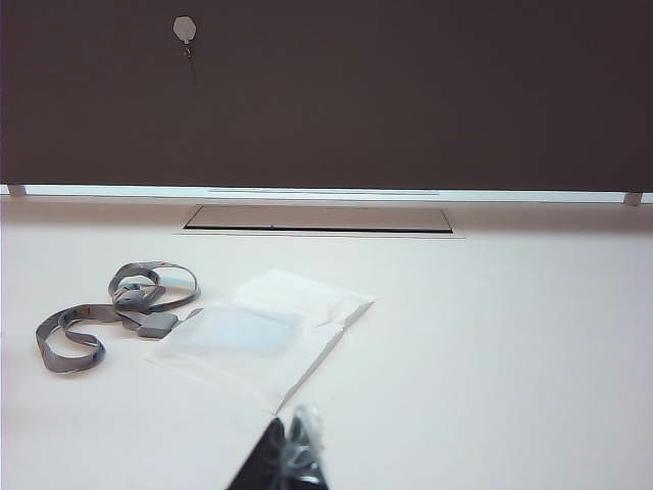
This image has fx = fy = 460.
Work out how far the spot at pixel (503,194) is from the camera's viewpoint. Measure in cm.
75.8 centimetres.
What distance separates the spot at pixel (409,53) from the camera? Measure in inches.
25.7 inches.
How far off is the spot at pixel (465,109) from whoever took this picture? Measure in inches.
26.9 inches.
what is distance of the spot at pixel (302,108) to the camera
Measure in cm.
68.9 centimetres.
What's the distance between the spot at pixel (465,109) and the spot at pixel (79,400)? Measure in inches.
23.6 inches.
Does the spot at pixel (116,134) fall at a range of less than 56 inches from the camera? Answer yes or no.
Yes.
